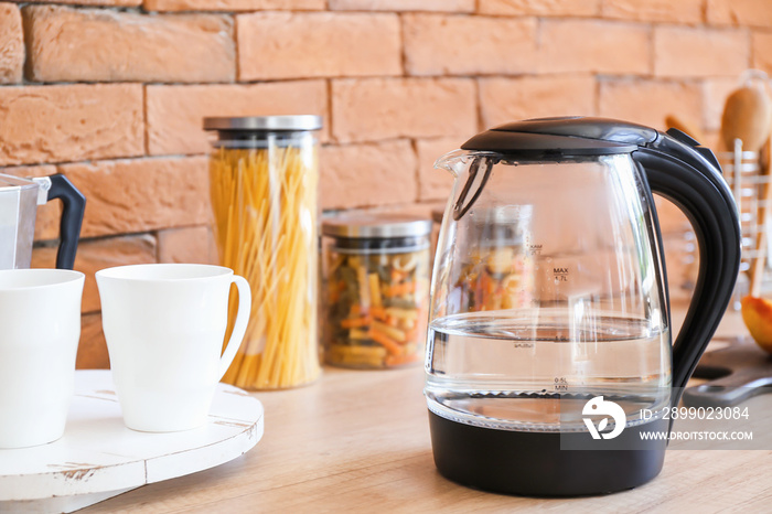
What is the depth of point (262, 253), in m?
0.94
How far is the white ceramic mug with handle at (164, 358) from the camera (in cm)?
67.8
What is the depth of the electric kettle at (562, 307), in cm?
65.5
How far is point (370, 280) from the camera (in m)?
1.04
